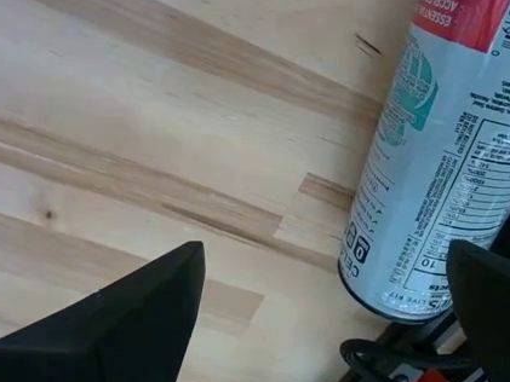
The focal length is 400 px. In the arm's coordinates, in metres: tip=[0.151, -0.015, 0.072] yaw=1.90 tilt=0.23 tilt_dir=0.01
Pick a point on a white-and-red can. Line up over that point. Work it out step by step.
White-and-red can: at (457, 137)
Spot straight below the gripper: (336, 133)
Gap right in the picture ≈ 0.036 m
Gap up in the picture ≈ 0.025 m
Picture right, in the arm's axes = (cos(yaw), sin(yaw)) = (cos(1.90), sin(1.90)) = (-0.323, 0.946)
Picture up, in the arm's axes = (-sin(yaw), cos(yaw)) = (-0.946, -0.323)
Move = gap right · picture right + gap up · picture up = 0.036 · (-0.323, 0.946) + 0.025 · (-0.946, -0.323) = (-0.035, 0.026) m
Target = tip + move = (0.151, -0.015) + (-0.035, 0.026) = (0.116, 0.011) m
Length of the move = √((-0.035)² + 0.026²) = 0.044 m
Lined up before the move (within 0.02 m)? 0.044 ≥ 0.02, so no
